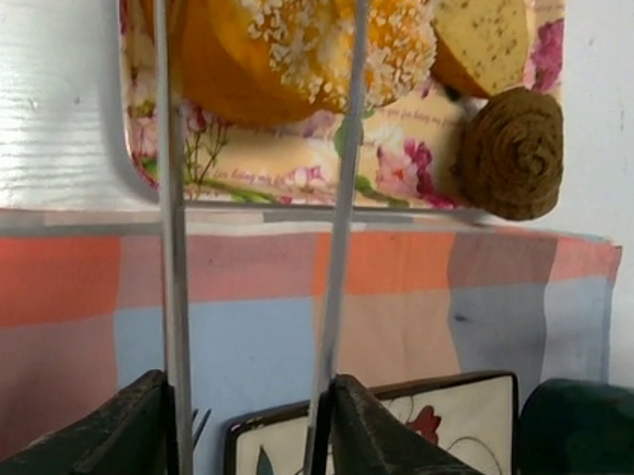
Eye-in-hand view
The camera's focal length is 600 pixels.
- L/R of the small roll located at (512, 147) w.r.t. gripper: Right
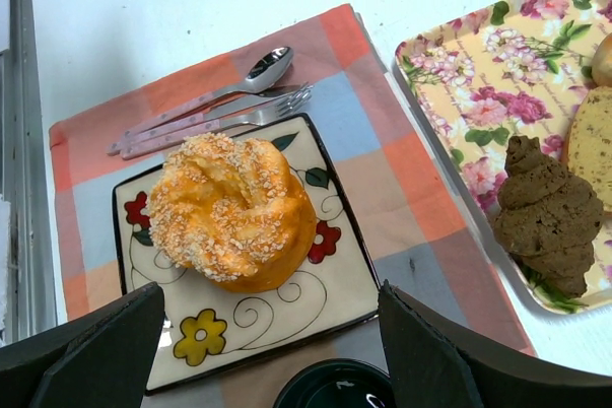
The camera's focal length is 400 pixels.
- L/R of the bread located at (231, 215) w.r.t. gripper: Left
